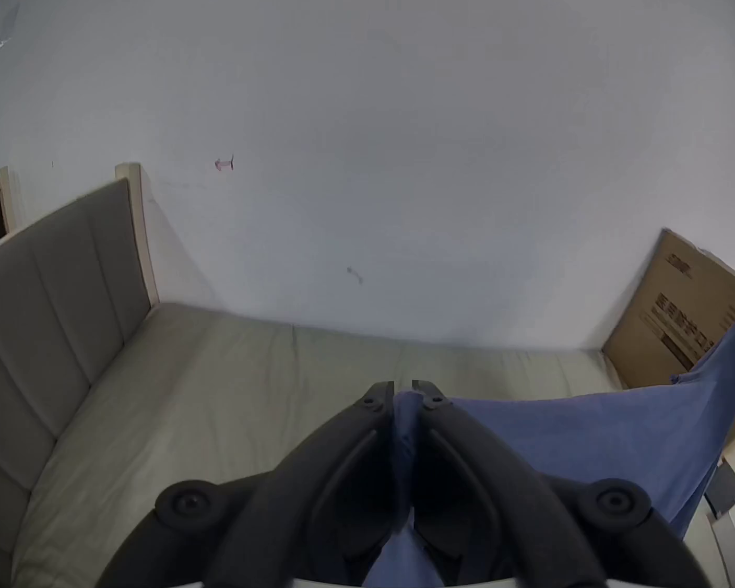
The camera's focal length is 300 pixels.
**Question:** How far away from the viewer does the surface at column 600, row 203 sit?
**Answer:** ~22.9 inches.

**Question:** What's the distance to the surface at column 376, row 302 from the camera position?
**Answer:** ~29.5 inches.

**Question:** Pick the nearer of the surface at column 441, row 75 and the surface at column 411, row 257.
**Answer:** The surface at column 441, row 75.

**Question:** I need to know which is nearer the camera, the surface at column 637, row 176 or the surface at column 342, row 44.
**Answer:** The surface at column 342, row 44.

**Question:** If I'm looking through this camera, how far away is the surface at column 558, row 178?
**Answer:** ~22.0 inches.

